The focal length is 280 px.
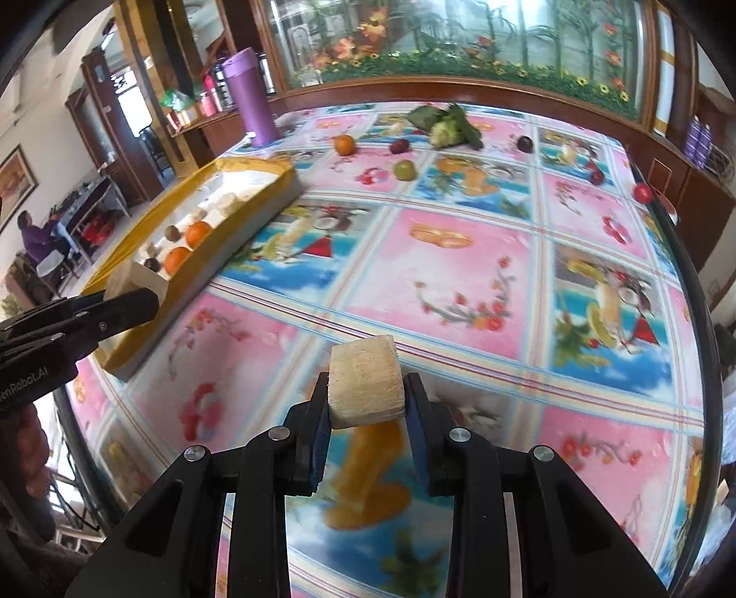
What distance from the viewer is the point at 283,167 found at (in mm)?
293

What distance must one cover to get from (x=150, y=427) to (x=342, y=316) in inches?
7.03

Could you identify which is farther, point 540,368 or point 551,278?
point 551,278

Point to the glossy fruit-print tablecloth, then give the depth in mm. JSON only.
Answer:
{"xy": [465, 258], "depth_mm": 210}

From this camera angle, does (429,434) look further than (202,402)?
No

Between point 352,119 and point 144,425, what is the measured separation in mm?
566

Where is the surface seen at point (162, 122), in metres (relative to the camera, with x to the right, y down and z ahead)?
(-1.590, -1.450, 1.418)

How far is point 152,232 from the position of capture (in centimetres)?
30.9

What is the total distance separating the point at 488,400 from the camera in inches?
5.66

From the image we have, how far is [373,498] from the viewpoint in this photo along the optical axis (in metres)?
0.121

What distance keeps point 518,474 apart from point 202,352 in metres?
0.218

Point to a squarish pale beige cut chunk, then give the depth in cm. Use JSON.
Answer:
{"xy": [365, 384], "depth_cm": 10.5}

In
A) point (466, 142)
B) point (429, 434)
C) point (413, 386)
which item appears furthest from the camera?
point (466, 142)

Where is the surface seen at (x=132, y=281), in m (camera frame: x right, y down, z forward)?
(-0.128, -0.014, 0.116)

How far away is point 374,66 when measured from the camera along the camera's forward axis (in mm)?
944

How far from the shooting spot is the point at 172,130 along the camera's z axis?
4.532ft

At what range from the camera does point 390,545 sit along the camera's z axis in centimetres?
10.3

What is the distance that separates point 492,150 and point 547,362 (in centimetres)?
31.8

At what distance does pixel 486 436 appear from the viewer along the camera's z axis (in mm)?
132
